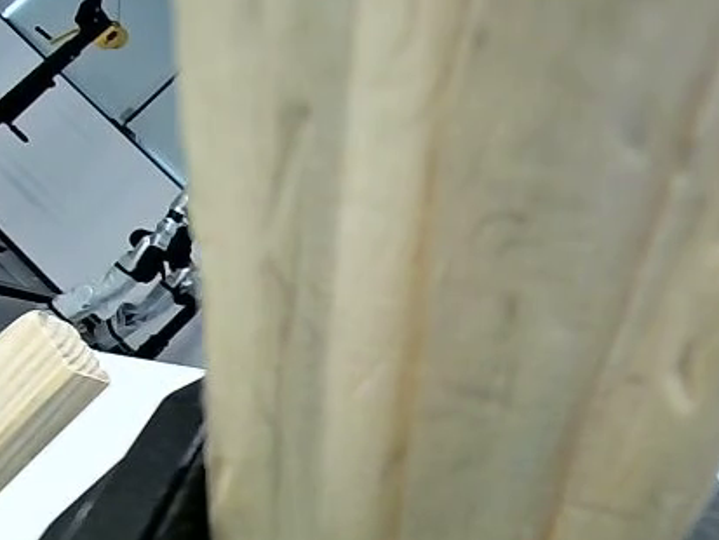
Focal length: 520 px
Give me the depth of the spot at (685, 314).
A: 49 mm B: 24 mm
Answer:
A
Give me the depth of the spot at (557, 141).
A: 58 mm B: 32 mm C: 190 mm D: 105 mm
Answer:
A
Give me the depth of the spot at (396, 152).
A: 41 mm B: 26 mm C: 65 mm
Answer:
C
Give me the depth of the spot at (456, 28).
A: 61 mm B: 122 mm
Answer:
A
Give me the depth of the spot at (404, 28).
A: 30 mm B: 43 mm C: 62 mm
Answer:
C
Give me the depth of the spot at (648, 472).
A: 55 mm B: 33 mm
Answer:
A
